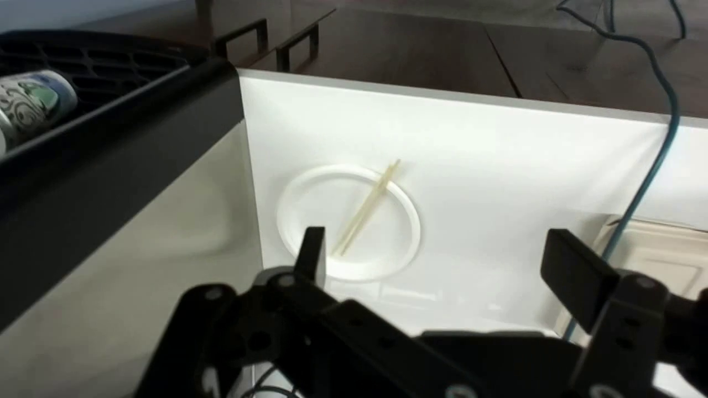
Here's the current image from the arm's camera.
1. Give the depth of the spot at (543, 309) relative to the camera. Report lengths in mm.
In camera coordinates, the spot at (543, 309) has a depth of 667 mm.
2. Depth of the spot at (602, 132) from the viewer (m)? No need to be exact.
The estimated depth of the spot at (602, 132) from the camera is 0.50 m.
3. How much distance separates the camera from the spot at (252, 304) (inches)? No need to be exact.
The spot at (252, 304) appears at a camera distance of 4 in.
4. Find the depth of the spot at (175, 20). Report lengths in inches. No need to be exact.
Relative to the camera, the spot at (175, 20) sits at a depth of 36 in.
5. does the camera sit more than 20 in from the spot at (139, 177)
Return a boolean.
False
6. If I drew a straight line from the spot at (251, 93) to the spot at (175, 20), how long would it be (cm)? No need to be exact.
Going straight from the spot at (251, 93) to the spot at (175, 20) covers 52 cm.
